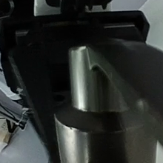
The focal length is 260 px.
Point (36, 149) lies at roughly 69.2 cm from the camera.
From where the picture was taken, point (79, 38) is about 14.9 cm away.
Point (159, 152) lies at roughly 36.8 cm from the camera.
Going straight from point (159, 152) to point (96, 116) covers 33.2 cm.
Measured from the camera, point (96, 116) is 7.2 cm away.
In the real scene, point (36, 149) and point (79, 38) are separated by 59.7 cm, point to point.
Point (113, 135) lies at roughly 6.8 cm from the camera.
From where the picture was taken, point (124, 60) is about 6.5 cm away.
